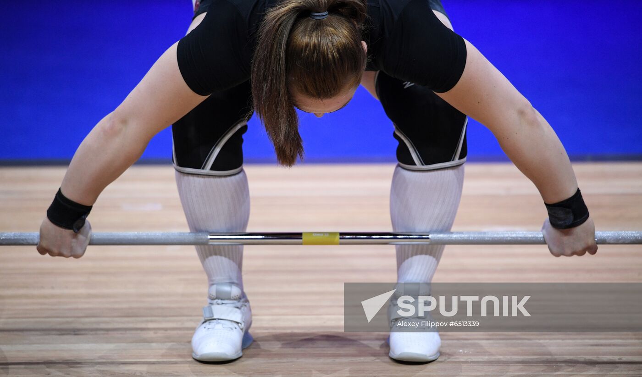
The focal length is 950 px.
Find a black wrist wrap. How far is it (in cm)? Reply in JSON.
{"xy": [67, 213], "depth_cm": 176.4}
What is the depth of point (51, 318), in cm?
208.6
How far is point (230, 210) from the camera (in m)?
1.89
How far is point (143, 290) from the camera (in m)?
2.27
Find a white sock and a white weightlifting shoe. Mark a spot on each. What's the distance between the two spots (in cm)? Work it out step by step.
White sock: pixel (217, 216), depth ≈ 188.4 cm
White weightlifting shoe: pixel (223, 325), depth ≈ 188.7 cm
Gap in the image plane ≈ 21.7 cm
Depth gap = 188.7 - 188.4 = 0.3 cm
Total distance = √(gap in the image plane² + depth gap²) = √(21.7² + 0.3²) = 21.7 cm
